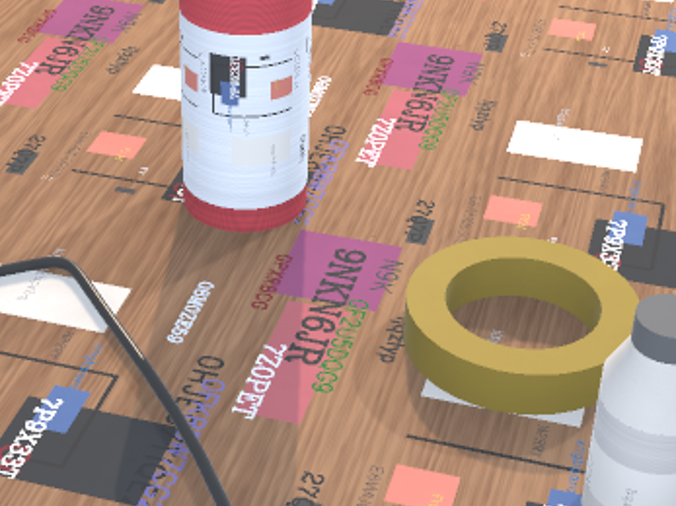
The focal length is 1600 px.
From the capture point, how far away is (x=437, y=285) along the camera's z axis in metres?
0.80

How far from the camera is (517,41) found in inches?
42.28

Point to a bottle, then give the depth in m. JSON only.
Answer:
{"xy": [246, 55], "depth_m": 0.813}

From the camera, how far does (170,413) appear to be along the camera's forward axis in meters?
0.74

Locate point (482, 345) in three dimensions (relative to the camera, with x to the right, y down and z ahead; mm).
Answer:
(68, 44, 759)

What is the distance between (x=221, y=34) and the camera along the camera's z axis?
0.81m

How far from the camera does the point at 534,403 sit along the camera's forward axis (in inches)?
29.61

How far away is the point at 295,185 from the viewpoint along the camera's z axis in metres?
0.88

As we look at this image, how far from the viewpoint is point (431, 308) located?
78.2 centimetres

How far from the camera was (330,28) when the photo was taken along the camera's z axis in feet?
3.55
